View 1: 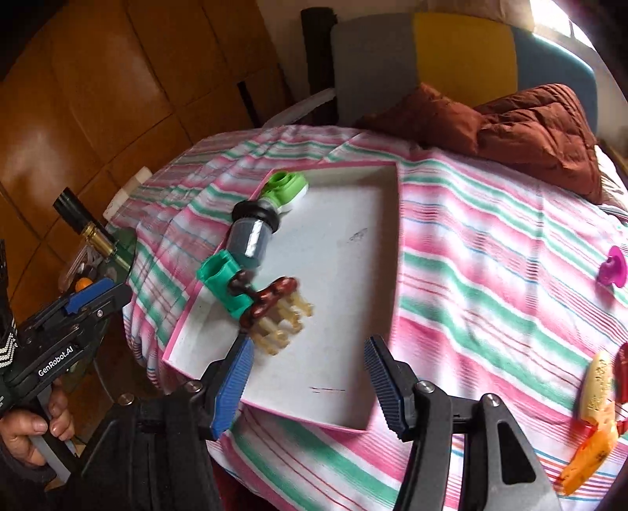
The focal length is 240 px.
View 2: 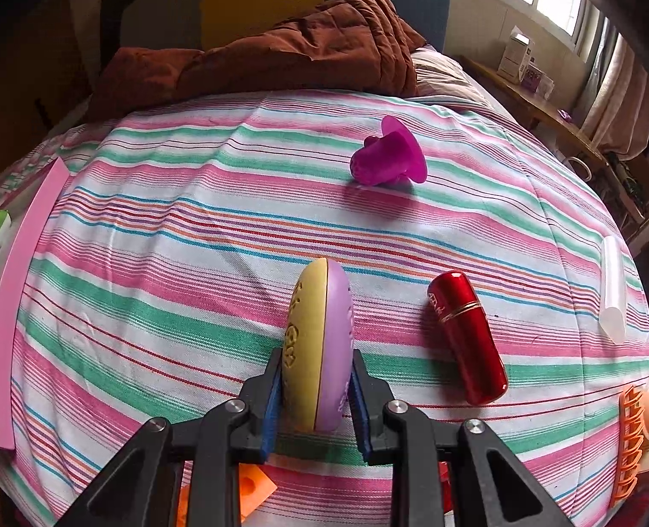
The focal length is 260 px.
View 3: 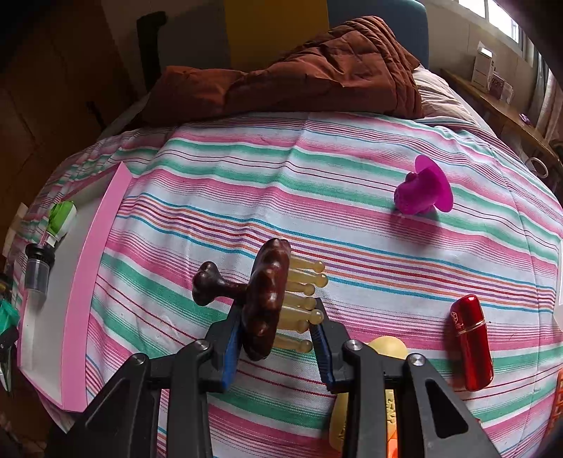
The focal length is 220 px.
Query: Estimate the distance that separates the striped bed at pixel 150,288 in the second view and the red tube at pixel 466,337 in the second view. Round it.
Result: 17 centimetres
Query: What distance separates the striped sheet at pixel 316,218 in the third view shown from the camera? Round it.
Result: 18 centimetres
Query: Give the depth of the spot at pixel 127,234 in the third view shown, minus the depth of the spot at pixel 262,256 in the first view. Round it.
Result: -7 centimetres
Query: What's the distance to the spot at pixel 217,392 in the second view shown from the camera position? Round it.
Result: 10 centimetres
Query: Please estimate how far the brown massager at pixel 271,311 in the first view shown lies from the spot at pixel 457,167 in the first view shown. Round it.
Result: 33 centimetres
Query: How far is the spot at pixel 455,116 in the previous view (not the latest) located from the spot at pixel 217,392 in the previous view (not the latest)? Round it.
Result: 39 centimetres
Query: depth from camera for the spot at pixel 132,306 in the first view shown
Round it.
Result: 29 centimetres
